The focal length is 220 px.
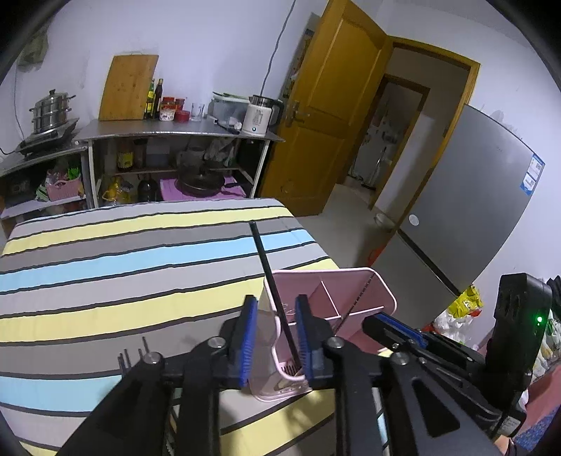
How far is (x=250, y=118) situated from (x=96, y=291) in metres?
1.124

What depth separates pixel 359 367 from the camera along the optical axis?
0.061 m

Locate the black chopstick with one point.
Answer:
(270, 277)

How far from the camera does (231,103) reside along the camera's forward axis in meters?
1.090

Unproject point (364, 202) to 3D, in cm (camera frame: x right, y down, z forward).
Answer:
(131.9, -65.2, 303.2)

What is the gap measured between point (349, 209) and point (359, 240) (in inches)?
26.90

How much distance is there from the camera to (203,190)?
3.831ft

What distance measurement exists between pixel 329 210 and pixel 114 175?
6.816 ft

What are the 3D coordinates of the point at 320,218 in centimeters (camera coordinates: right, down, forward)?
(42.9, -27.2, 213.3)

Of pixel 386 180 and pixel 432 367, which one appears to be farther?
pixel 386 180

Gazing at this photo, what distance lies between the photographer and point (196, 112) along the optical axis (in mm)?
1128

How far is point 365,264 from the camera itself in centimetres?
178.7

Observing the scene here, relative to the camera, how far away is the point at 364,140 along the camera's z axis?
2.976 metres

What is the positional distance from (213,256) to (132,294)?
159 millimetres

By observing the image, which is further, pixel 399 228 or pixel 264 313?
pixel 399 228

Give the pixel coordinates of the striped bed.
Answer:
(105,281)

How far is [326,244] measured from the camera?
1.825 meters

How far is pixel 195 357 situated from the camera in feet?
0.227

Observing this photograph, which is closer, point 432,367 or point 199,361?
point 199,361

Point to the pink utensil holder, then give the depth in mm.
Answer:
(354, 298), 263 mm
